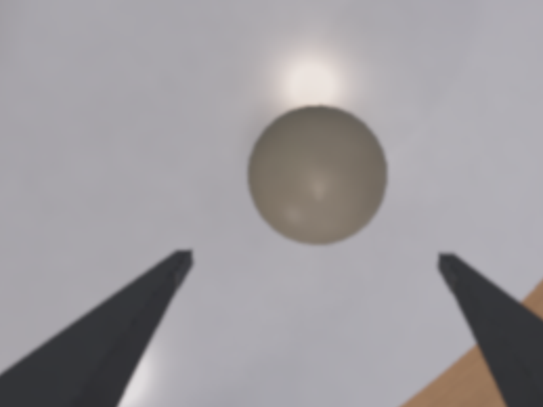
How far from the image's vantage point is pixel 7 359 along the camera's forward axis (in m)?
0.311

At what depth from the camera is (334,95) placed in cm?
21.8

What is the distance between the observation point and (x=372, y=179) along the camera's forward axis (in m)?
0.172

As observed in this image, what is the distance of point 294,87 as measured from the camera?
219 mm

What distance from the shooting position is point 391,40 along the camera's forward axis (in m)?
0.206

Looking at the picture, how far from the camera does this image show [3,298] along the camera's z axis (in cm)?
28.8

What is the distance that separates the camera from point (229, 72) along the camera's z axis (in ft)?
0.720

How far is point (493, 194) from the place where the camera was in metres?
0.227

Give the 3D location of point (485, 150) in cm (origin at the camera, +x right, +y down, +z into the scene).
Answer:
(12.3, -2.9, 22.0)

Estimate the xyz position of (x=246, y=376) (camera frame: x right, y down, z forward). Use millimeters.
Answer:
(-20, 123, 284)
